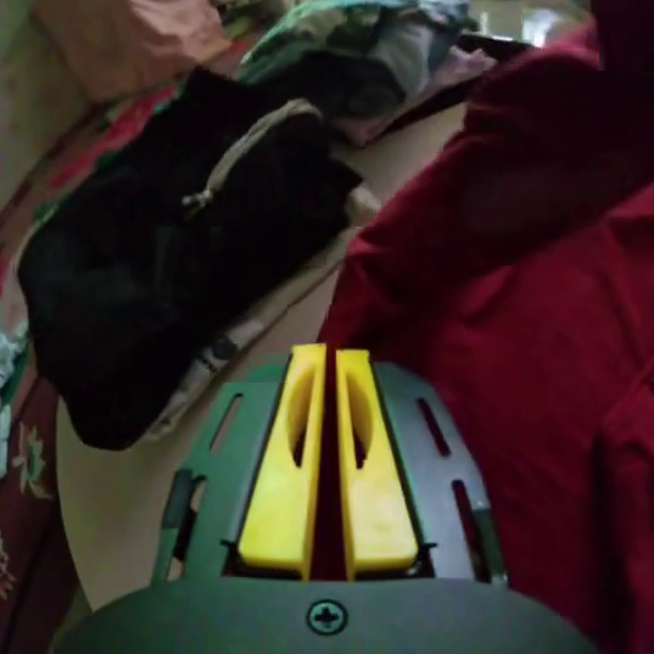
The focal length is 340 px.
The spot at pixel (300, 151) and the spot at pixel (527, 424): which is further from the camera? the spot at pixel (300, 151)
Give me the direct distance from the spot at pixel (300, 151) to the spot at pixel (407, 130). 234 millimetres
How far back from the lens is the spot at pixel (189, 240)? 305 millimetres
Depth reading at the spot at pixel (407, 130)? 481 millimetres
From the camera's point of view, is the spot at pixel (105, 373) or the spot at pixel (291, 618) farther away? the spot at pixel (105, 373)
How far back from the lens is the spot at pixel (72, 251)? 318 millimetres
